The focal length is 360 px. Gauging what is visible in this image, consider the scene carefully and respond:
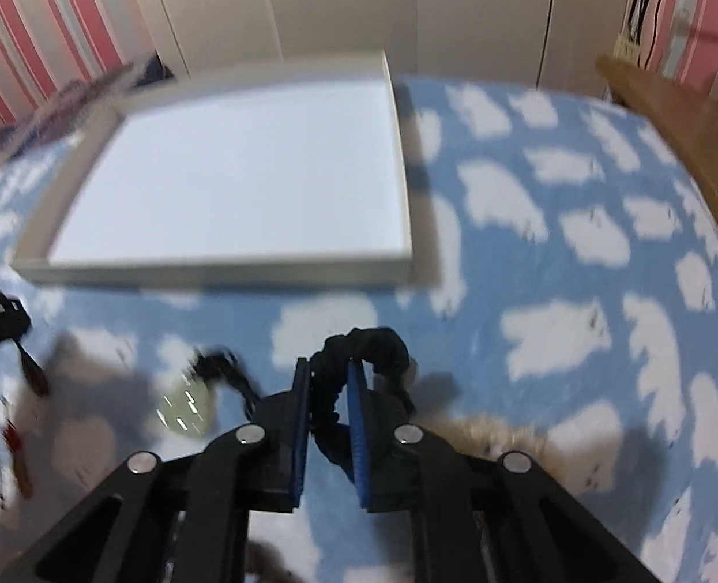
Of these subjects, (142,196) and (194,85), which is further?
(194,85)

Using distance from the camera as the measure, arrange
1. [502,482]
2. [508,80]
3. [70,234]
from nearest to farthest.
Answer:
[502,482] → [70,234] → [508,80]

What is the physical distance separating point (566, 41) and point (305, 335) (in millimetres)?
1183

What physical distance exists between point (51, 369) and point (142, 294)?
0.329 ft

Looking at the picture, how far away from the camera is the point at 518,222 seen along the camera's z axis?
0.733ft

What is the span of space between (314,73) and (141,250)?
0.237 metres

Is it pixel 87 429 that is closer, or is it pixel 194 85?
pixel 87 429

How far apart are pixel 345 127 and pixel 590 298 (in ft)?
0.772

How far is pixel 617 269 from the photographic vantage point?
0.201 meters

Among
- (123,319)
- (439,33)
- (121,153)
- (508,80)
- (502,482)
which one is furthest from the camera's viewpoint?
(508,80)

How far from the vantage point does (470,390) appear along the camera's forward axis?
0.581 ft

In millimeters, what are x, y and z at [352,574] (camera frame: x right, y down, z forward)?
(1, 139, 133)

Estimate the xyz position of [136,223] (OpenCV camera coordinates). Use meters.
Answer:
(-0.181, -0.055, 0.245)

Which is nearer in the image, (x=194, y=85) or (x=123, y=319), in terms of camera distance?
(x=123, y=319)

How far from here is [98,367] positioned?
0.187 m

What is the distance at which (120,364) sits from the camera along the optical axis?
0.189m

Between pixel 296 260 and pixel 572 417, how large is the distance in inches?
6.93

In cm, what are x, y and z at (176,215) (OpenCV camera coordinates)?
(-14.2, -5.8, 24.6)

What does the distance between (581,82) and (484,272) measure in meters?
1.173

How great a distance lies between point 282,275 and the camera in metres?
0.196

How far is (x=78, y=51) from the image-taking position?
42.94 inches

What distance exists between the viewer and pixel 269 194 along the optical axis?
0.818 ft

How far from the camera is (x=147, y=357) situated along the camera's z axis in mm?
192
